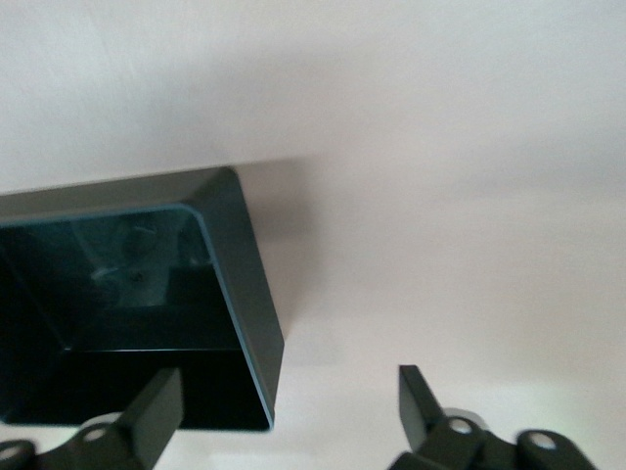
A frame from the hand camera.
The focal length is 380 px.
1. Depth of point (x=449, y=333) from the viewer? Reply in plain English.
Point (x=449, y=333) sits about 37.3 cm away.
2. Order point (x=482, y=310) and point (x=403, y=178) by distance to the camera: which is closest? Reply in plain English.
Point (x=403, y=178), I think.
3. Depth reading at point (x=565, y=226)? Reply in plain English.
30.2 cm, roughly.
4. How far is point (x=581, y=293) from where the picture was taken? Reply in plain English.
Point (x=581, y=293) sits about 33.0 cm away.
